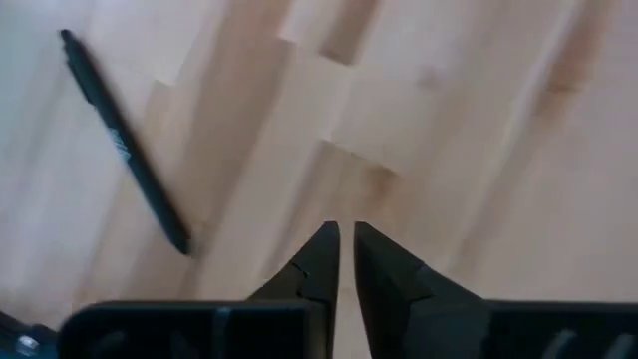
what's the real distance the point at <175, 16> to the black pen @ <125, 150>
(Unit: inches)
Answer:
3.2 inches.
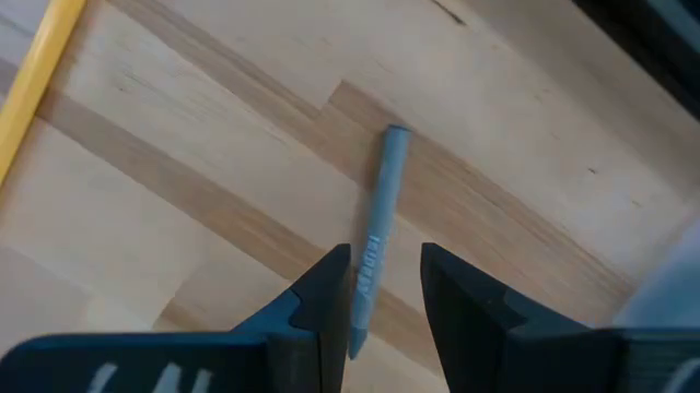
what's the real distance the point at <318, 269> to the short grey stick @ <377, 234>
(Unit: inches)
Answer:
1.8 inches.
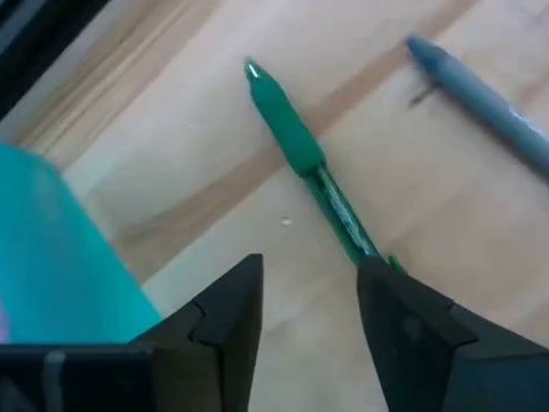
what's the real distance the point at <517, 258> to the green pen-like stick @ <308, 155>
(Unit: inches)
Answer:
3.0 inches.
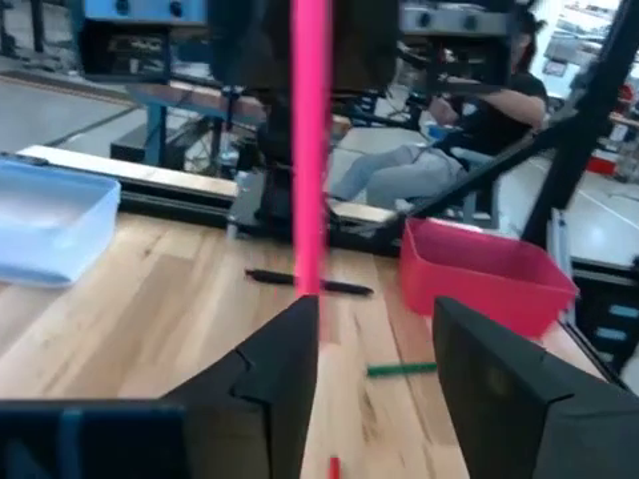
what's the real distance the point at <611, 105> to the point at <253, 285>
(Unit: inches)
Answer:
19.0 inches.
